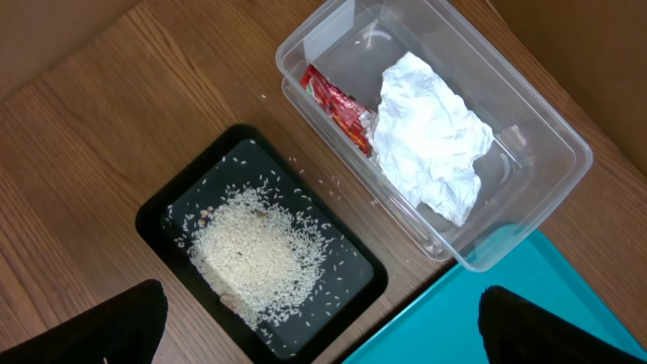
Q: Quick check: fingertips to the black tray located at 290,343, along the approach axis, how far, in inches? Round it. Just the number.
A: 8
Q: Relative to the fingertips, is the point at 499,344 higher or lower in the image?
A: Lower
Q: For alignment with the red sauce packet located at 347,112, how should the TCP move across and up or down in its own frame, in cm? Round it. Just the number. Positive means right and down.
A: 3, 3
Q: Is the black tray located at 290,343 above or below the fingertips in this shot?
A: Below
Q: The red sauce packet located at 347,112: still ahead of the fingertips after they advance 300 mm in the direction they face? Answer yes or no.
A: Yes
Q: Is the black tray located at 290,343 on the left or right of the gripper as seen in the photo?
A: left
